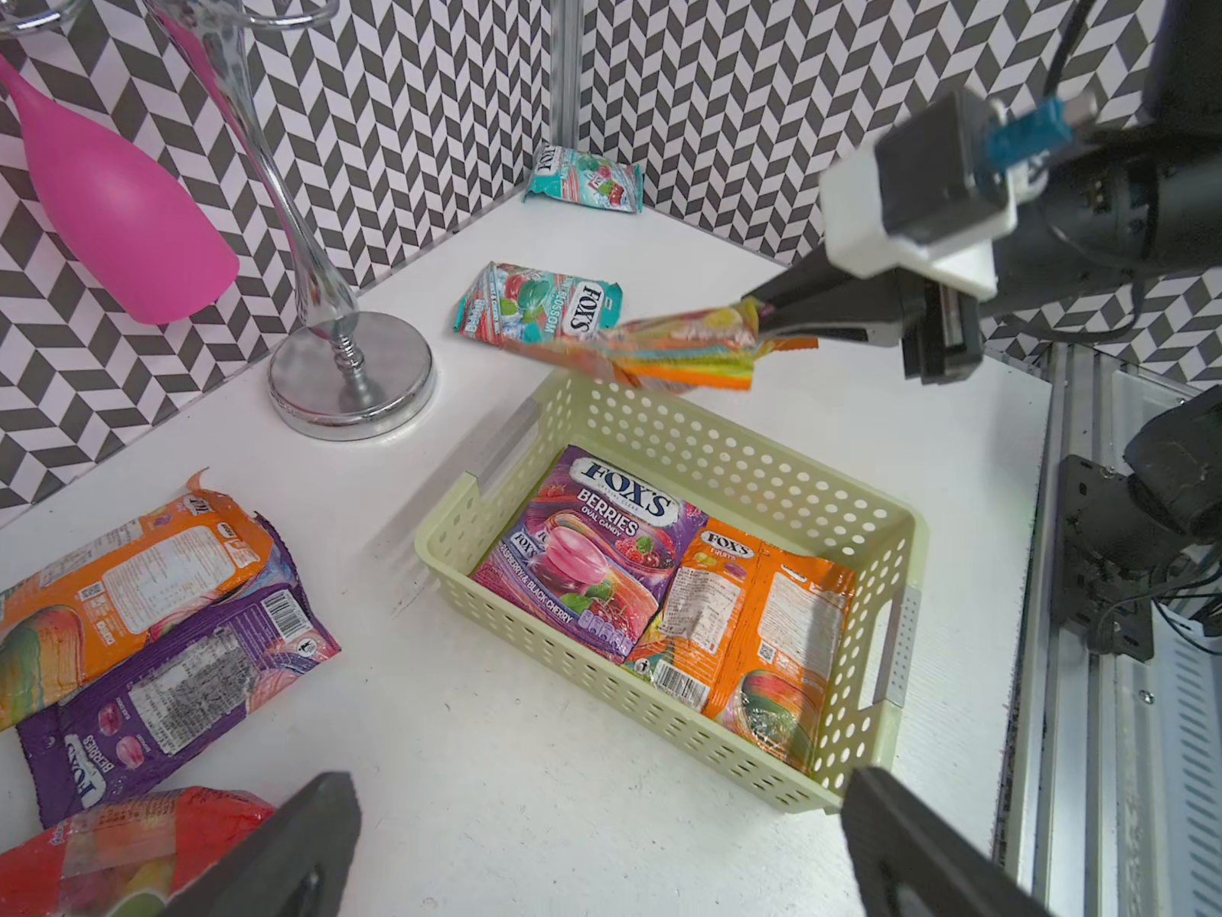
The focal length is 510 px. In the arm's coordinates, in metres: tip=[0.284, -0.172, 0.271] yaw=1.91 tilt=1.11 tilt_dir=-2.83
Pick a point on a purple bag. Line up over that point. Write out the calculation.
Purple bag: pixel (105, 742)
Spot straight below the gripper: (553, 862)
Offset right in the picture ≈ -0.265 m
Offset up in the picture ≈ 0.054 m
Picture right, in the arm's axes = (cos(yaw), sin(yaw)) = (cos(1.91), sin(1.91)) = (-0.333, 0.943)
Picture up, in the arm's axes = (-sin(yaw), cos(yaw)) = (-0.943, -0.333)
Move = offset right · picture right + offset up · picture up = -0.265 · (-0.333, 0.943) + 0.054 · (-0.943, -0.333) = (0.037, -0.268) m
New position = tip + move = (0.284, -0.172) + (0.037, -0.268) = (0.321, -0.440) m
Distance to move = √(0.037² + (-0.268)²) = 0.271 m
Already lined up (within 0.02 m)? 0.271 ≥ 0.02, so no
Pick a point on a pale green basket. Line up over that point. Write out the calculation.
Pale green basket: pixel (764, 487)
Spot straight below the gripper: (553, 862)
Offset right in the picture ≈ 0.161 m
Offset up in the picture ≈ 0.224 m
Picture right, in the arm's axes = (cos(yaw), sin(yaw)) = (cos(1.91), sin(1.91)) = (-0.333, 0.943)
Picture up, in the arm's axes = (-sin(yaw), cos(yaw)) = (-0.943, -0.333)
Move = offset right · picture right + offset up · picture up = 0.161 · (-0.333, 0.943) + 0.224 · (-0.943, -0.333) = (-0.265, 0.077) m
New position = tip + move = (0.284, -0.172) + (-0.265, 0.077) = (0.019, -0.095) m
Distance to move = √((-0.265)² + 0.077²) = 0.276 m
Already lined up (within 0.02 m)? 0.276 ≥ 0.02, so no
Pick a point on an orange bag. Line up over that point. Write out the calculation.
Orange bag: pixel (70, 621)
Spot straight below the gripper: (553, 862)
Offset right in the picture ≈ -0.295 m
Offset up in the picture ≈ 0.111 m
Picture right, in the arm's axes = (cos(yaw), sin(yaw)) = (cos(1.91), sin(1.91)) = (-0.333, 0.943)
Picture up, in the arm's axes = (-sin(yaw), cos(yaw)) = (-0.943, -0.333)
Move = offset right · picture right + offset up · picture up = -0.295 · (-0.333, 0.943) + 0.111 · (-0.943, -0.333) = (-0.006, -0.315) m
New position = tip + move = (0.284, -0.172) + (-0.006, -0.315) = (0.278, -0.487) m
Distance to move = √((-0.006)² + (-0.315)²) = 0.315 m
Already lined up (within 0.02 m)? 0.315 ≥ 0.02, so no
